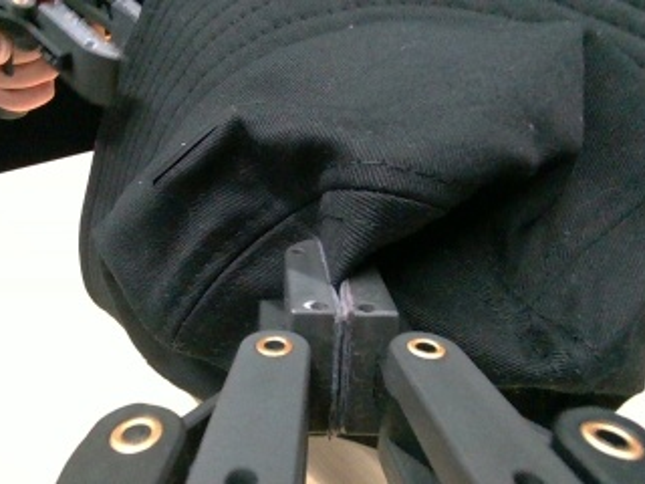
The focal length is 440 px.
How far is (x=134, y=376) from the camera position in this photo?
0.266m

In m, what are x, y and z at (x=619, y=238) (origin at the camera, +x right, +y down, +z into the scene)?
(0.065, -0.001, 0.103)

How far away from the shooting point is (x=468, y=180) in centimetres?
8.9

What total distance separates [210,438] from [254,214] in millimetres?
60

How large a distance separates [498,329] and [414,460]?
0.130 feet

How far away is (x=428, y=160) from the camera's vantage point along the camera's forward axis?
0.088 m

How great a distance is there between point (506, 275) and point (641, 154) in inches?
1.68

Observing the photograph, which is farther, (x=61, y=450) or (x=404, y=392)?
(x=61, y=450)

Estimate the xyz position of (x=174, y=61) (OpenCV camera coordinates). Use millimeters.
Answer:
(-59, -72, 170)

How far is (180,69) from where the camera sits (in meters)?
0.167

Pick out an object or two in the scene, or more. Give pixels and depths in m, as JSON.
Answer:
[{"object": "hat", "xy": [377, 162], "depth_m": 0.089}]

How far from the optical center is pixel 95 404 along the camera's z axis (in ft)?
0.811

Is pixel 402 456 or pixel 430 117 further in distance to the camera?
pixel 430 117

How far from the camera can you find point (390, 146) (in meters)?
0.090

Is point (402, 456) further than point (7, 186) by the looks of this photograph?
No

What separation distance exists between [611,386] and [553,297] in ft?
0.077

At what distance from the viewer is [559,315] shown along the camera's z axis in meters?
0.099

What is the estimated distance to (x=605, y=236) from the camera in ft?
0.338
